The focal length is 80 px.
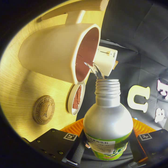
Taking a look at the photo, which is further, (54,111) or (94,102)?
(94,102)

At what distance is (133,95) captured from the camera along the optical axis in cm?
64.8

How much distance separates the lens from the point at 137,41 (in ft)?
2.103

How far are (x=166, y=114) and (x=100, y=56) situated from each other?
1.328 meters

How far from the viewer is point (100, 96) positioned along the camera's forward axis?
0.264ft

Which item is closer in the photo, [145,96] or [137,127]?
[137,127]

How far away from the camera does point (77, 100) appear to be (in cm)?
38.8

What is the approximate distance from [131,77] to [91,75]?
442 millimetres

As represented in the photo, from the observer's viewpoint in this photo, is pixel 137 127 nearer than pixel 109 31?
Yes

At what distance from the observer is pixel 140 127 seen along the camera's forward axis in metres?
0.068

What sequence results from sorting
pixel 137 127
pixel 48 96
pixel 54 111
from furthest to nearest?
1. pixel 54 111
2. pixel 48 96
3. pixel 137 127

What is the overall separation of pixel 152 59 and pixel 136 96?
79.6 centimetres

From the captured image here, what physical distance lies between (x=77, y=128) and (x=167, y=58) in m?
1.509

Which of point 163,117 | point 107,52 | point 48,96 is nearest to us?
point 48,96

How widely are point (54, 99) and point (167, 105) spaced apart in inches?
54.66

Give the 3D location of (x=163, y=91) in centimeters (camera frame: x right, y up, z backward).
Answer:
(110.5, -11.7, -63.6)

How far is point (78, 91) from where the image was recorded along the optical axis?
15.44 inches

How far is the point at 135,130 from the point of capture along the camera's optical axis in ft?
0.215

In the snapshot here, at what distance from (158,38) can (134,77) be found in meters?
0.734

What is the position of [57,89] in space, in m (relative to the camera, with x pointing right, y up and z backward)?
(-0.086, -0.019, -0.230)

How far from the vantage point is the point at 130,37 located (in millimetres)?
644

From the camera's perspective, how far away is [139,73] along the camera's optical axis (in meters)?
0.719

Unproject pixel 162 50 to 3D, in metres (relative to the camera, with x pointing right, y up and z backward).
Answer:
(1.043, 0.607, -0.539)
